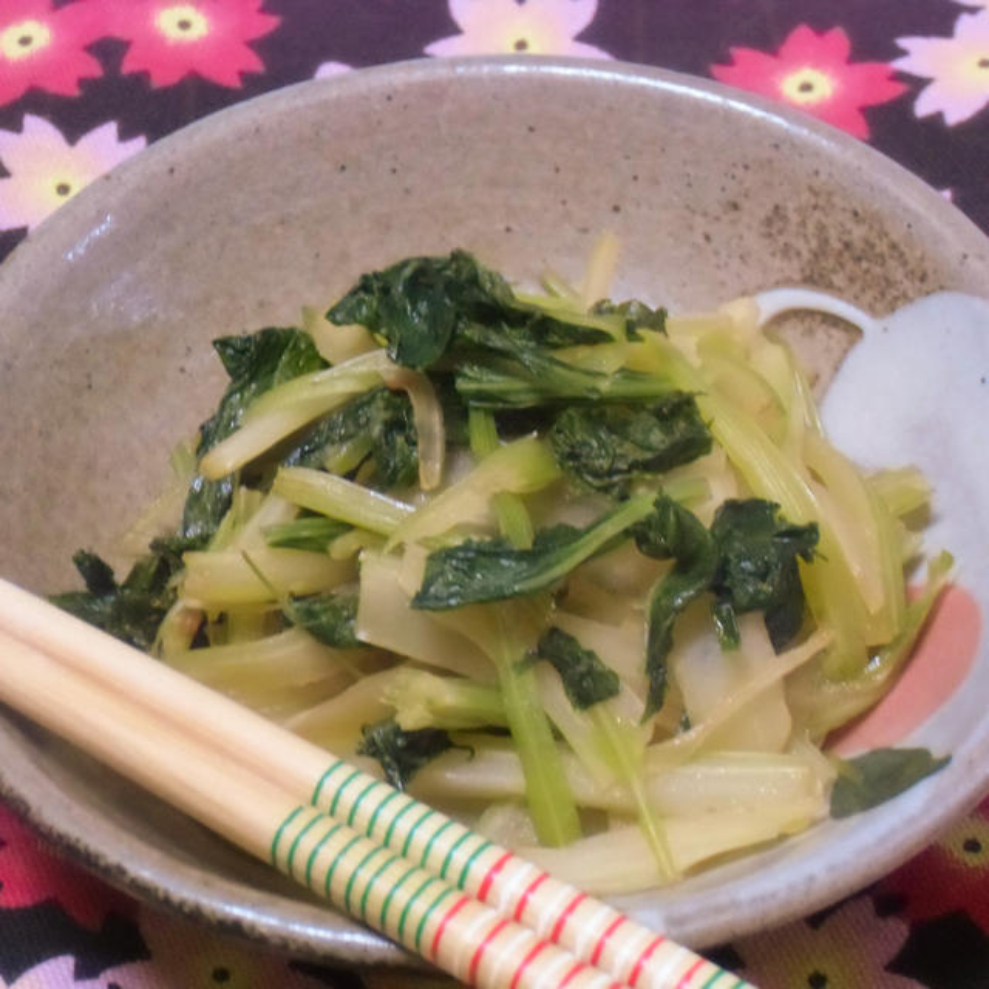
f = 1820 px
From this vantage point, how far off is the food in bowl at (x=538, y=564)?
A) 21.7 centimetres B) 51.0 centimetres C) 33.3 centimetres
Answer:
A) 21.7 centimetres
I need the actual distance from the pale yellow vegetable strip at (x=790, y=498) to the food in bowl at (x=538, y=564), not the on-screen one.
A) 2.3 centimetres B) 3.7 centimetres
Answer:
B) 3.7 centimetres
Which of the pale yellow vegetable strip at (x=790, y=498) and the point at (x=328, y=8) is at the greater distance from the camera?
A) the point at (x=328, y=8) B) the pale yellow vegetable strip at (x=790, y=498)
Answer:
A) the point at (x=328, y=8)
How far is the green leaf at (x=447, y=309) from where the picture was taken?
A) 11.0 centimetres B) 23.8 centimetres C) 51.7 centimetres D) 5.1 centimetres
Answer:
B) 23.8 centimetres
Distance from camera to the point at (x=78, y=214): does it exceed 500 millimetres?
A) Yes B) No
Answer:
B) No
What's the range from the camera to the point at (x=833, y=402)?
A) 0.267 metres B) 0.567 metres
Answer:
A) 0.267 metres
